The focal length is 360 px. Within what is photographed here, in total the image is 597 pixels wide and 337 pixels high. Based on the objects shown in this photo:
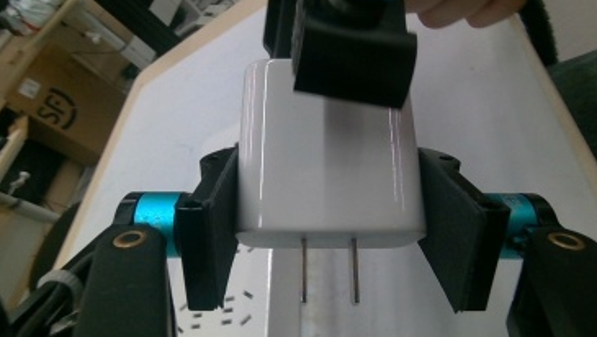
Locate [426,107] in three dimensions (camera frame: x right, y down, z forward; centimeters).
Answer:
(8.4, -4.0, 23.6)

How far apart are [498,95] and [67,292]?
22.6 cm

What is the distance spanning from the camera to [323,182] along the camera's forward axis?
0.293 feet

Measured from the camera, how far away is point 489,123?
0.669ft

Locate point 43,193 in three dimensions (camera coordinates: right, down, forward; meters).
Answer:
(-1.735, 0.172, 2.373)

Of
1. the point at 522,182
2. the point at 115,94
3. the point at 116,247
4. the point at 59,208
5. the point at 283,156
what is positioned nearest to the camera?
the point at 116,247

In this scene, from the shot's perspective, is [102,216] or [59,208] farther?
[59,208]

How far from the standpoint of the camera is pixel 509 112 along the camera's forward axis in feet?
0.658

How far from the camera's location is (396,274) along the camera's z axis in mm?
190

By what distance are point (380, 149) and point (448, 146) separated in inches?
5.31

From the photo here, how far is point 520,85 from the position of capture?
0.204 m

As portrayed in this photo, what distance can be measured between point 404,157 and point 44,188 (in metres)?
2.896

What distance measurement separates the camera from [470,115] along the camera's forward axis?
21.3cm

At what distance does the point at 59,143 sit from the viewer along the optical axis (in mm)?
2381

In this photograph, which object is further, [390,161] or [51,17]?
[51,17]

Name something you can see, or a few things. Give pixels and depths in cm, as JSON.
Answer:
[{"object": "white USB charger", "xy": [327, 162], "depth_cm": 9.2}]

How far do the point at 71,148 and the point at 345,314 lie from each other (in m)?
2.751

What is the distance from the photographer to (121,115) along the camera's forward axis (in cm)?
62.6
